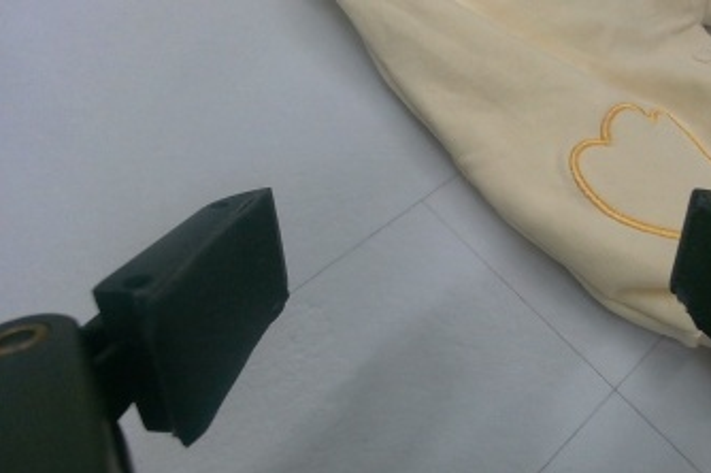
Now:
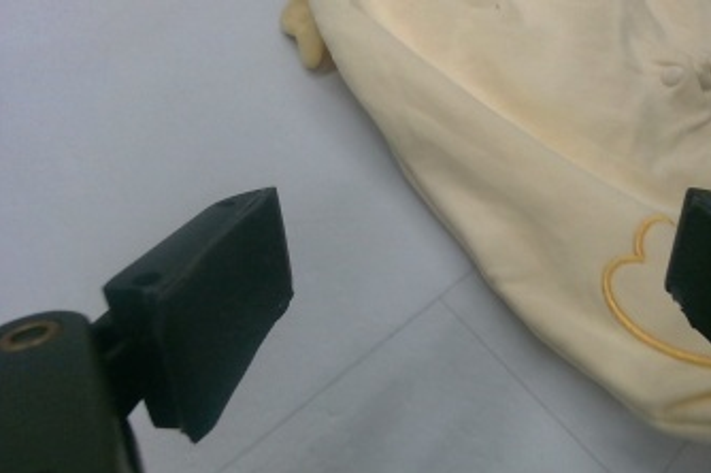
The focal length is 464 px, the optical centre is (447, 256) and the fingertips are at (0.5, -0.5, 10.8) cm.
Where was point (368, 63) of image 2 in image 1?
out of view
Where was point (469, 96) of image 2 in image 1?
out of view
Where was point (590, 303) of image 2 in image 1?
[557, 180]
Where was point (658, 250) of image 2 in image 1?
[625, 137]
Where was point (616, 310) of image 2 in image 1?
[582, 184]
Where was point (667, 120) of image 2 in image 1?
[649, 22]
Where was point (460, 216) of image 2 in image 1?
[433, 107]
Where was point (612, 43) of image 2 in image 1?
out of view
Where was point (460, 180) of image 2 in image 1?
[432, 71]
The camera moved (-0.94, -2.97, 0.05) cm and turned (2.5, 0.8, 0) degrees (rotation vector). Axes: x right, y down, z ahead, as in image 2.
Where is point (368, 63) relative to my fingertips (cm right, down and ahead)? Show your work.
Match in image 1: out of view, so can't triangulate
Depth by eye ≈ 19.1 cm
Right of the camera = (x - centre x) · depth / focal length = (368 - 447) · 19.1 / 464 = -3.3 cm
Down from the camera = (y - centre y) · depth / focal length = (63 - 256) · 19.1 / 464 = -7.9 cm
Offset = (right, down, depth) - fingertips = (-3.3, -7.9, 19.1) - (0.5, -0.5, 10.8) = (-3.8, -7.4, 8.3) cm
Between the fingers? no
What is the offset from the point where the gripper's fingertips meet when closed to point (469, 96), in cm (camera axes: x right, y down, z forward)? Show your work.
Match in image 1: out of view, so can't triangulate
Depth by eye ≈ 18.5 cm
Right of the camera = (x - centre x) · depth / focal length = (469 - 447) · 18.5 / 464 = 0.9 cm
Down from the camera = (y - centre y) · depth / focal length = (96 - 256) · 18.5 / 464 = -6.4 cm
Offset = (right, down, depth) - fingertips = (0.9, -6.4, 18.5) - (0.5, -0.5, 10.8) = (0.4, -5.9, 7.7) cm
Between the fingers? no
